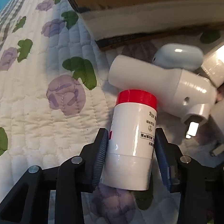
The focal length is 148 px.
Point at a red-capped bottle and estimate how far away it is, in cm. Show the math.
Location: (132, 134)
Edge pixels: (109, 136), (154, 143)
Apparent size = √((154 − 109)² + (143 − 136)²) = 46 px
Actual size ≈ 3.4 cm
Distance from the camera = focal length × actual size / apparent size = 148 × 3.4 / 46 = 10.9 cm
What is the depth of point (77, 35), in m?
0.179
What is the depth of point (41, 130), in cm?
11.9
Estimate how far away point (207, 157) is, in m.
0.119
